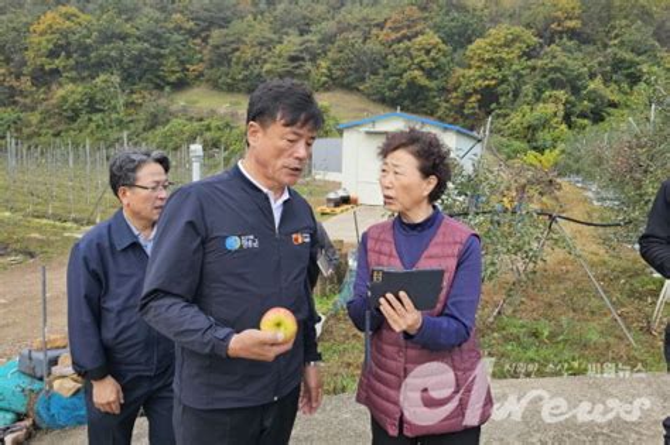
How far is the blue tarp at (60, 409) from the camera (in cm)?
320.5
